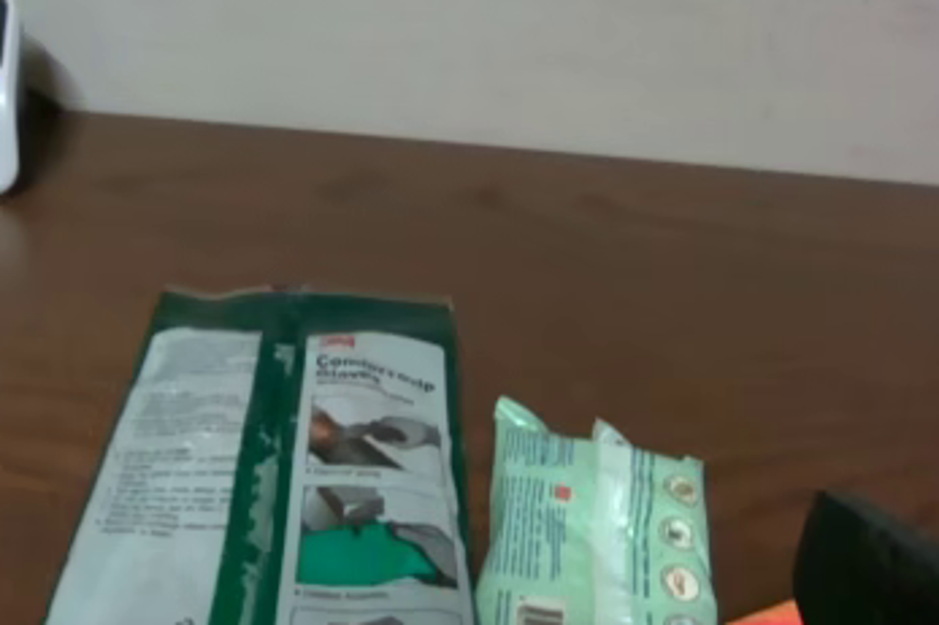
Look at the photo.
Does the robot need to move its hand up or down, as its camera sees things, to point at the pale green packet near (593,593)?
down
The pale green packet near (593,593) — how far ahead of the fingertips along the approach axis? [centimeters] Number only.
13.6
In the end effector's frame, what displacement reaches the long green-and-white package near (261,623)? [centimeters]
left 2.4 / down 13.6 / forward 11.9
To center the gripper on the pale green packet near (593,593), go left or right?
right
